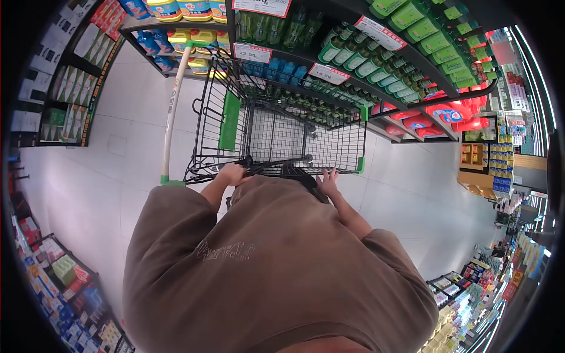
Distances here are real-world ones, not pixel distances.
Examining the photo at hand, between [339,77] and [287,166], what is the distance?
1016 mm

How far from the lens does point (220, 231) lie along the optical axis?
262mm

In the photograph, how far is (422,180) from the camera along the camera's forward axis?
1.64 m

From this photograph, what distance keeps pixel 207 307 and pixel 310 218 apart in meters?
0.27

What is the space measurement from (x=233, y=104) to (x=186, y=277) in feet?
2.47

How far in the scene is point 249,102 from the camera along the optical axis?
100.3 cm

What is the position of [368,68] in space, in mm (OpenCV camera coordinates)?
(294, -371, 508)

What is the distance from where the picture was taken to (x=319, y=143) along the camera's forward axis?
1.47 m

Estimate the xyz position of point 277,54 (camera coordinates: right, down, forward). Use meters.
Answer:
(-0.028, -0.448, 0.570)

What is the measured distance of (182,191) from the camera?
0.32 m

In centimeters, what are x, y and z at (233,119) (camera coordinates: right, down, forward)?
(-23.9, -26.0, 80.4)

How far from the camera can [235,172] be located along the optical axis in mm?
631

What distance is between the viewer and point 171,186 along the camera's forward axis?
0.32m

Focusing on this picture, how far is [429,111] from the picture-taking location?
0.71 metres

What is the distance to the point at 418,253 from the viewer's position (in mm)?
1911
